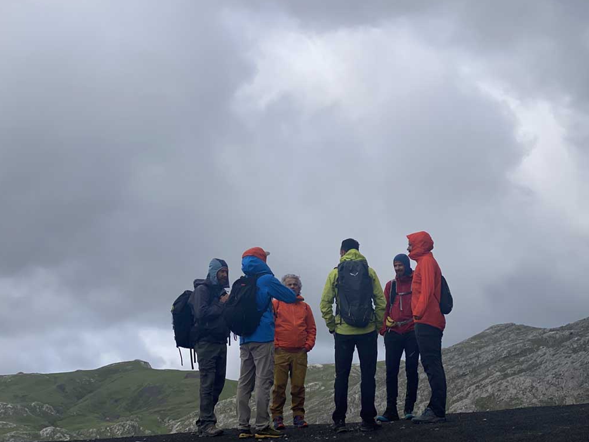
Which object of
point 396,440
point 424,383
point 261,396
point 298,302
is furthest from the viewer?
point 424,383

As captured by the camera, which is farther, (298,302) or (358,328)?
(298,302)

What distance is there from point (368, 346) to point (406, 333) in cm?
202

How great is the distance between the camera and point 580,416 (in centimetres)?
1071

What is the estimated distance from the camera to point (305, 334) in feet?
44.9

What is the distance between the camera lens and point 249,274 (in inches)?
477

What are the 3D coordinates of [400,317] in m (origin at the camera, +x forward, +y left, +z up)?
(13.21, -2.58, -2.36)

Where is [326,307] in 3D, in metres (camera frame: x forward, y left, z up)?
(11.98, -0.71, -1.92)

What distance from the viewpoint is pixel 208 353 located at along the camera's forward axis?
12141 mm

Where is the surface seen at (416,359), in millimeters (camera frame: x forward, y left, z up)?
(13258, -2978, -3402)

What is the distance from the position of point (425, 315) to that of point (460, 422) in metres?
2.29

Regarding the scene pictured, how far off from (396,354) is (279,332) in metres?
2.89

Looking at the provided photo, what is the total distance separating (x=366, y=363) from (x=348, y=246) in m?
2.56

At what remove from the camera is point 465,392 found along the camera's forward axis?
26918mm

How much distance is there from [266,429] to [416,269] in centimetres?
468

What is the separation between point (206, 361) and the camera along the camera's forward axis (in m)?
12.1

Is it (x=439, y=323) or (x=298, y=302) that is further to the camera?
(x=298, y=302)

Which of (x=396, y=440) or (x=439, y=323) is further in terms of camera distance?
(x=439, y=323)

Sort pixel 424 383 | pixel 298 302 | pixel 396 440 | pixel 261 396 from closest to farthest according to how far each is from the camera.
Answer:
1. pixel 396 440
2. pixel 261 396
3. pixel 298 302
4. pixel 424 383

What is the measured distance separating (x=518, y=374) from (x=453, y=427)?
56.3 ft

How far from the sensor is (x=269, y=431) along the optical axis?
1147cm

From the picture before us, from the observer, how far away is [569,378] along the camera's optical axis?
22.8m

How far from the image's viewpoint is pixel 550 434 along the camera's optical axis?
892 cm
